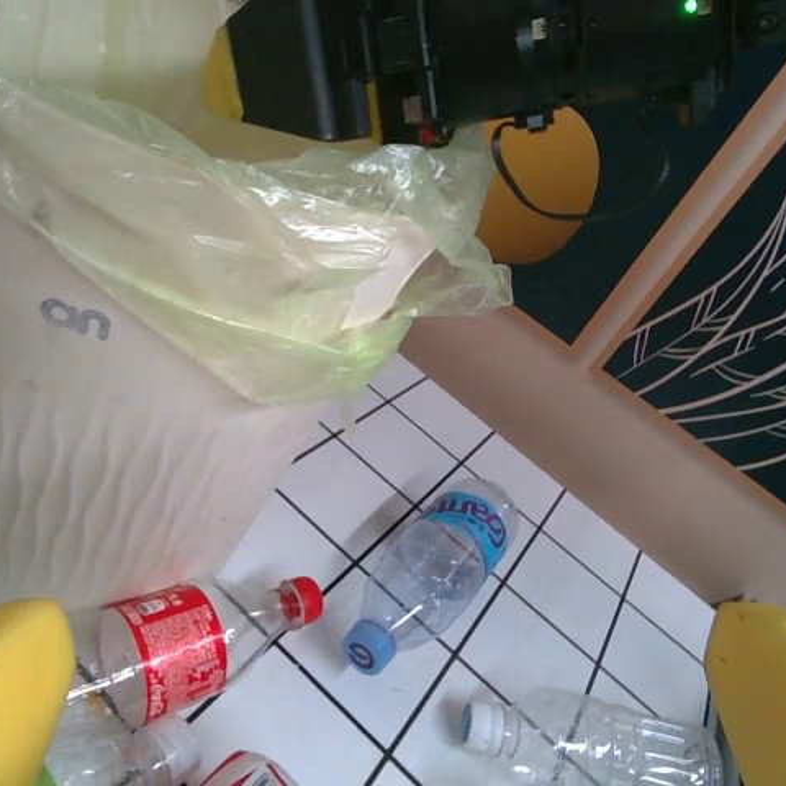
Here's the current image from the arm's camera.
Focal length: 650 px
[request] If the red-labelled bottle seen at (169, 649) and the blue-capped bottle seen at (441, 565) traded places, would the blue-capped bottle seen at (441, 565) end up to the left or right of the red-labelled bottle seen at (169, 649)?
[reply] left
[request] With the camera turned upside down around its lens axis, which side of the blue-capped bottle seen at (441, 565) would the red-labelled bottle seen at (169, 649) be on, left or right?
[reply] right
